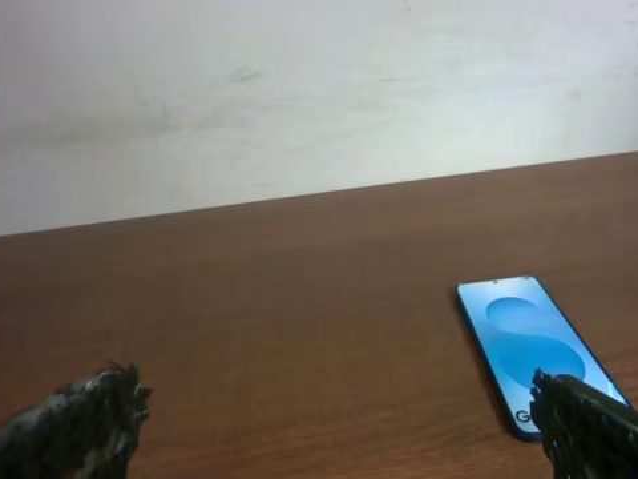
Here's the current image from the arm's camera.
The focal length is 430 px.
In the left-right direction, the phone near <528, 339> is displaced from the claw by 13.9 cm to the right.
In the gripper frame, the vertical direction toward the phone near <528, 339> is down.
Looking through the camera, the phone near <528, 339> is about 33.1 cm away.
